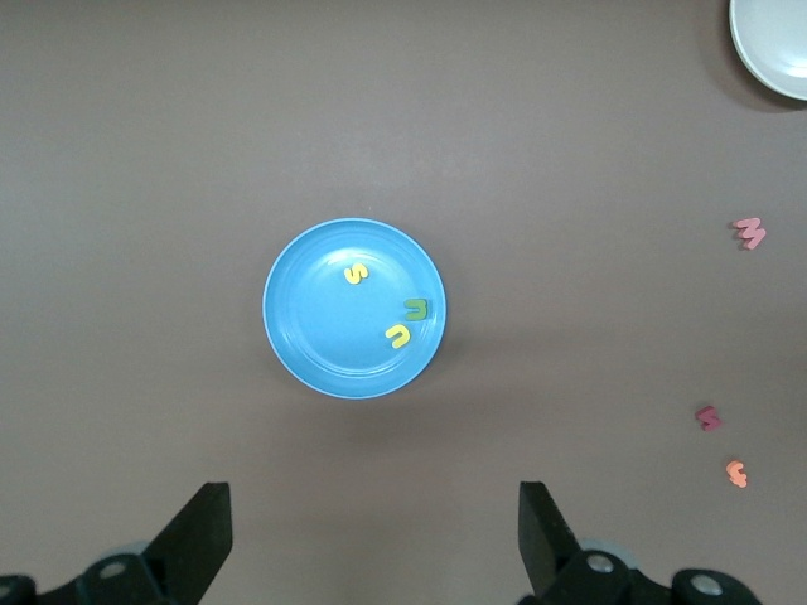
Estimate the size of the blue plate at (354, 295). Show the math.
Physical size ≈ 19.6 cm
Edge pixels: (264, 308), (445, 308)
Size in the image = 445 − 264 = 181 px
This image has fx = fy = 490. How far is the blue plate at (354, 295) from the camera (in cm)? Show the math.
Distance = focal length × physical size ÷ size in the image = 490 × 19.6 ÷ 181 = 53.1 cm
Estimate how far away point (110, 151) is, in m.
0.528
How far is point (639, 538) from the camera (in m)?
0.588
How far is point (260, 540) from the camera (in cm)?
58.9
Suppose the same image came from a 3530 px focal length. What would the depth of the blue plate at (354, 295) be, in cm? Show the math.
Distance = focal length × physical size ÷ size in the image = 3530 × 19.6 ÷ 181 = 382.3 cm
